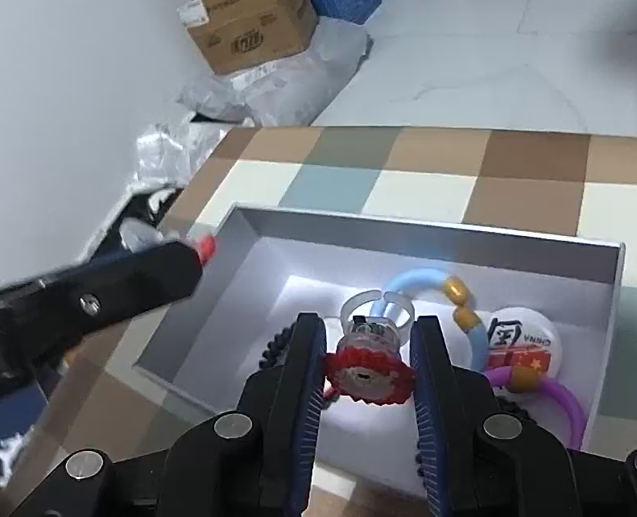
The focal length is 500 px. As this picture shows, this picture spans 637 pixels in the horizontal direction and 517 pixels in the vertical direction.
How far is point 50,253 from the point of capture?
0.994m

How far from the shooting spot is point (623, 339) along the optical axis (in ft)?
0.594

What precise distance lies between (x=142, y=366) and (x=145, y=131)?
3.282ft

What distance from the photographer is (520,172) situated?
258mm

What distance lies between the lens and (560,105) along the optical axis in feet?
2.746

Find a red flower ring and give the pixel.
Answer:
(366, 373)

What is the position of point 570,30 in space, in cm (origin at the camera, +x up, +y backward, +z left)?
(52.0, -95.0, -57.8)

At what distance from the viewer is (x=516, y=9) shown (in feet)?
3.535

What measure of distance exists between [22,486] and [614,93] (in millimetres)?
1043

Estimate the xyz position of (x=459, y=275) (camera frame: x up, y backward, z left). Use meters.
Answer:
(-0.008, -0.204, -0.059)

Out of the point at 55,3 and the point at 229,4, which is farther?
the point at 229,4

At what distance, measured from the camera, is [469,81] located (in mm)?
983

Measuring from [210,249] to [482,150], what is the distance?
0.189 metres

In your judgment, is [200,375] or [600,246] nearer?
[600,246]

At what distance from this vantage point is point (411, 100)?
1.023 m

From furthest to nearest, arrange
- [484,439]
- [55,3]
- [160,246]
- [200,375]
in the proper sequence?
[55,3], [200,375], [160,246], [484,439]

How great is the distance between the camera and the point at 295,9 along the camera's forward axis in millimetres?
1034

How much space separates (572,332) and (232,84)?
1.066 meters
